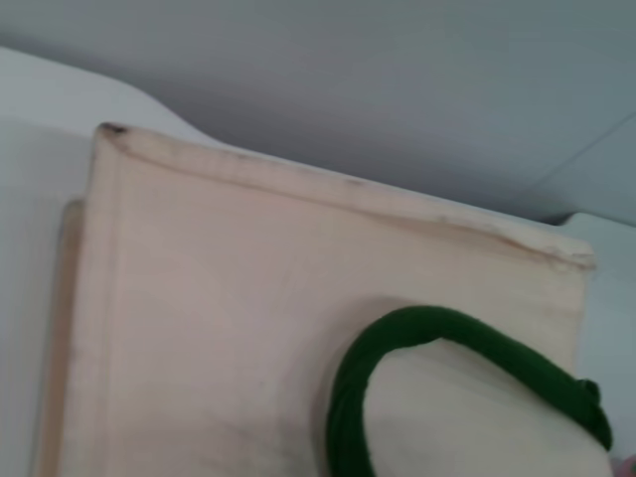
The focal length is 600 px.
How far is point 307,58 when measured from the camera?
13.92 inches

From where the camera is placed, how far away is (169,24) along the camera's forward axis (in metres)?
0.336

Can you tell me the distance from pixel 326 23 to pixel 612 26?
0.494ft

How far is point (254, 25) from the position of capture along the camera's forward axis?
333mm

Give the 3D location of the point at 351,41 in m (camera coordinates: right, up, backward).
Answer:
(0.022, 0.112, -0.340)

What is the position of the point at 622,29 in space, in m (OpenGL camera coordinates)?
(0.165, 0.112, -0.323)

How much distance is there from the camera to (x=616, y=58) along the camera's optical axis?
0.342 metres

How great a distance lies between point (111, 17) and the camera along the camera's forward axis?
0.336 metres

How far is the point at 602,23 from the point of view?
0.320 m

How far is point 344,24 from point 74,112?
16.8 cm

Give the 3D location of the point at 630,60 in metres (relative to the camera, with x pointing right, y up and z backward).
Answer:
(0.179, 0.102, -0.343)

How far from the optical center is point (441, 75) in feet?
1.207

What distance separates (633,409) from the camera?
17.75 inches

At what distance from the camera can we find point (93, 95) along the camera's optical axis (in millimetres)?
375
